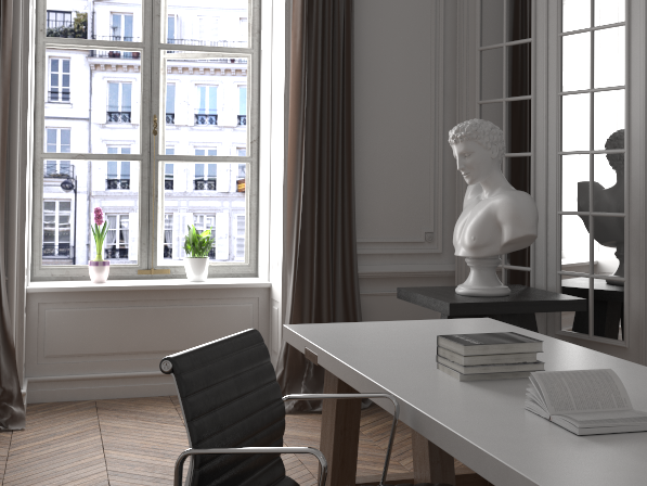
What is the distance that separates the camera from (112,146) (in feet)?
29.7

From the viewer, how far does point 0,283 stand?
212 inches

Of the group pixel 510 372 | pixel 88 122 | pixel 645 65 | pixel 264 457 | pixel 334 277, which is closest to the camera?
pixel 264 457

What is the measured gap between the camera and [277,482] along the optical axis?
256 centimetres

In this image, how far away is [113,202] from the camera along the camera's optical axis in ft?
29.8

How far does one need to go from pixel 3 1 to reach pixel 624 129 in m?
3.44

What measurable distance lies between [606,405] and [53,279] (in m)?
4.55

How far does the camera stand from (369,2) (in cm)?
594

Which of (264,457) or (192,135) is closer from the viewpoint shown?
(264,457)

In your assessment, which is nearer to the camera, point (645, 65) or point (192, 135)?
point (645, 65)

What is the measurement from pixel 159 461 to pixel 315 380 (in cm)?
135

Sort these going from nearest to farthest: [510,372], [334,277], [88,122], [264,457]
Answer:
1. [264,457]
2. [510,372]
3. [334,277]
4. [88,122]

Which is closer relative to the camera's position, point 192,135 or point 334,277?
point 334,277

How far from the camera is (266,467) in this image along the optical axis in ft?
8.27

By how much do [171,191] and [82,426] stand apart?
4156 mm

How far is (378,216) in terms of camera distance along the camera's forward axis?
6.04 meters

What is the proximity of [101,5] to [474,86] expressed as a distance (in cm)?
445

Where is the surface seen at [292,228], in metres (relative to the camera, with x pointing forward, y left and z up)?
(5.78, 0.19, 0.09)

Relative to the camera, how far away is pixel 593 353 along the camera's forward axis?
10.7 feet

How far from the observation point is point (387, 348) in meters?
3.32

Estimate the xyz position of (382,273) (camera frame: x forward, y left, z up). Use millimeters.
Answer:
(6017, -368, -190)

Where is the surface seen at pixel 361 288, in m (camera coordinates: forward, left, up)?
(6.04, -0.24, -0.28)

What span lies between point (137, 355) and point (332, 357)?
3.10m
